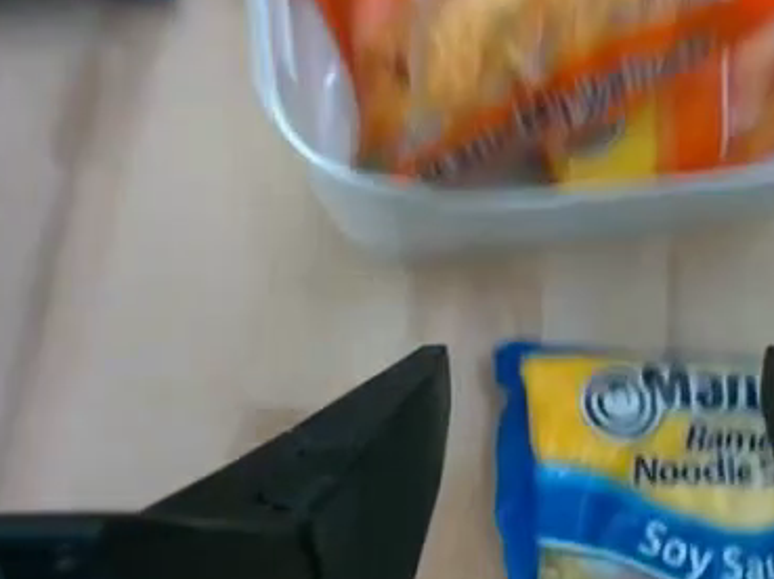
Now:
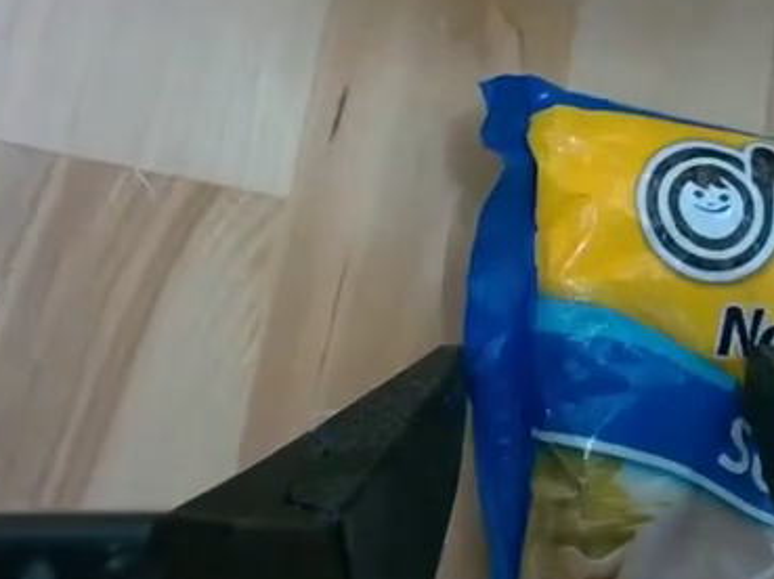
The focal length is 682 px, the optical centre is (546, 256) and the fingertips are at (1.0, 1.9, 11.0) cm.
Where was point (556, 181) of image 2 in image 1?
[536, 398]
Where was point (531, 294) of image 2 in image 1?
[529, 460]
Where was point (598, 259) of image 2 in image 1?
[563, 437]
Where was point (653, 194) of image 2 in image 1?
[588, 399]
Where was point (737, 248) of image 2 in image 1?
[639, 423]
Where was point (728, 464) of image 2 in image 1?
[646, 551]
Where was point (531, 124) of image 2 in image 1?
[520, 369]
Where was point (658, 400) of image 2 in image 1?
[601, 515]
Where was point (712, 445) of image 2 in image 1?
[634, 540]
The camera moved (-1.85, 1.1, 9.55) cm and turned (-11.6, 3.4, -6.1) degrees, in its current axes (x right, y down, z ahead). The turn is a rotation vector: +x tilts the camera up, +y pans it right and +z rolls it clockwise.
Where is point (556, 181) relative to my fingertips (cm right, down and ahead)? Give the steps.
Same point in image 1: (536, 398)
Lens distortion: small
With the camera's turn undone = (536, 398) rotated by (11.6, -3.4, 6.1) degrees = (488, 254)
Parallax in y = 254 − 181 = 73 px
Pixels from centre = 254 − 256 = -2 px
Depth = (focal length × move down − pixels from centre × move ahead) / parallax = (682 × 1.1 − (-2) × 9.55) / 73 = (750.2 − (-19.1)) / 73 = 769.3 / 73 = 10.5 cm
Right of the camera = (x − centre x) × depth / focal length = (556 − 546) × 10.5 / 682 = 0.2 cm
Down from the camera = (y − centre y) × depth / focal length = (181 − 256) × 10.5 / 682 = -1.2 cm
Offset = (right, down, depth) − fingertips = (0.2, -1.2, 10.5) − (1.0, 1.9, 11.0) = (-0.8, -3.1, -0.5) cm
Between the fingers? no
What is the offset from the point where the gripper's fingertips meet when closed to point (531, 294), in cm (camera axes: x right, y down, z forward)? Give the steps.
Same point in image 1: (529, 460)
Lens distortion: small
With the camera's turn undone = (529, 460) rotated by (11.6, -3.4, 6.1) degrees = (476, 312)
Parallax in x = 476 − 531 = -55 px
Pixels from centre = 476 − 546 = -70 px
Depth = (focal length × move right − pixels from centre × move ahead) / parallax = (682 × (-1.85) − (-70) × 9.55) / (-55) = (-1261.7 − (-668.5)) / (-55) = -593.2 / (-55) = 10.8 cm
Right of the camera = (x − centre x) × depth / focal length = (531 − 546) × 10.8 / 682 = -0.2 cm
Down from the camera = (y − centre y) × depth / focal length = (294 − 256) × 10.8 / 682 = 0.6 cm
Offset = (right, down, depth) − fingertips = (-0.2, 0.6, 10.8) − (1.0, 1.9, 11.0) = (-1.2, -1.3, -0.2) cm
Between the fingers? maybe
